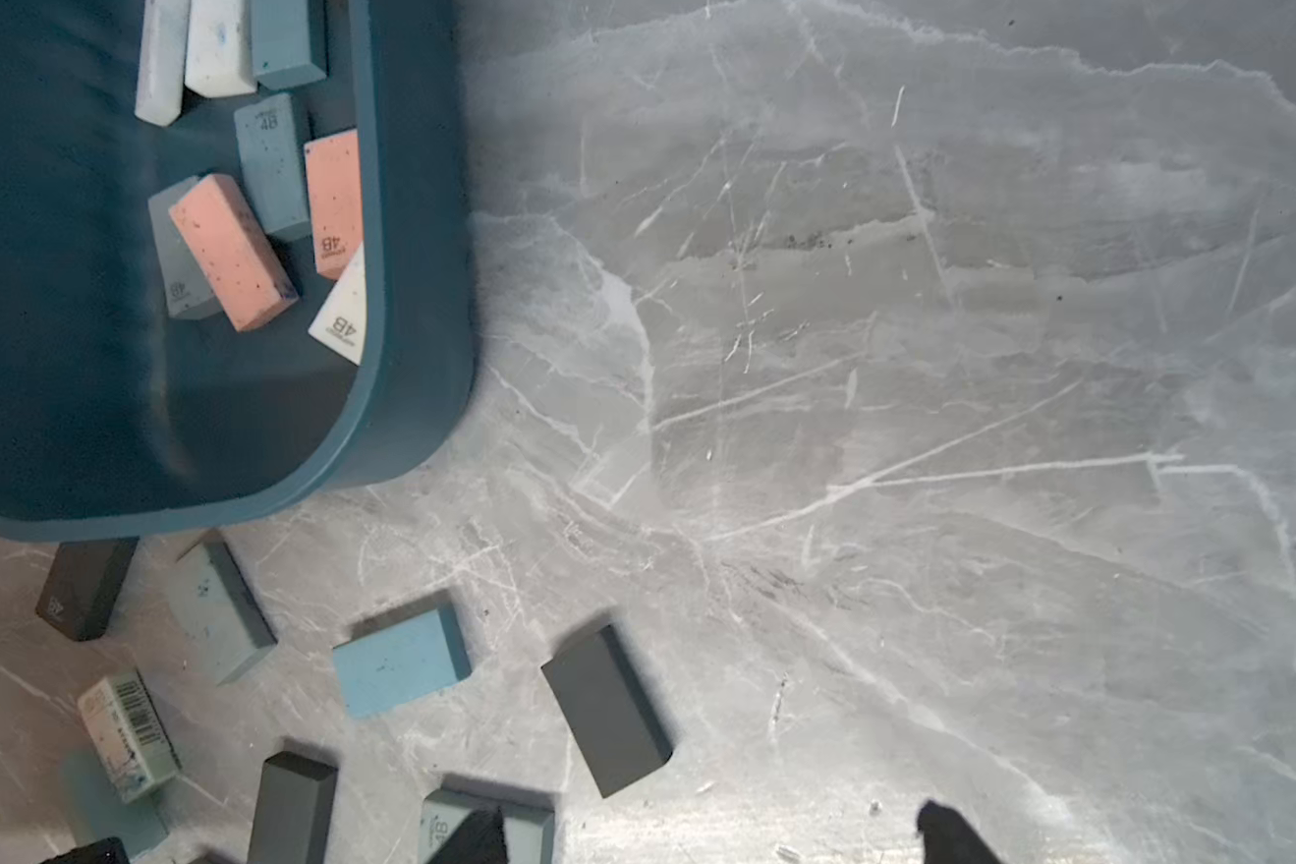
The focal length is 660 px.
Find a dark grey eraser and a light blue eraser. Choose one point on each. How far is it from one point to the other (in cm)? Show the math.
Dark grey eraser: pixel (298, 780), depth: about 23.3 cm
Light blue eraser: pixel (403, 662), depth: about 22.6 cm
Gap in the image plane: about 5.8 cm
Depth gap = 23.3 - 22.6 = 0.7 cm
Total distance = sqrt(gap in the image plane^2 + depth gap^2) = sqrt(5.8^2 + 0.7^2) = 5.8 cm
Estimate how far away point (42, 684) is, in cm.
27.0
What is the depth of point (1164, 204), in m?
0.19
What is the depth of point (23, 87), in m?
0.23
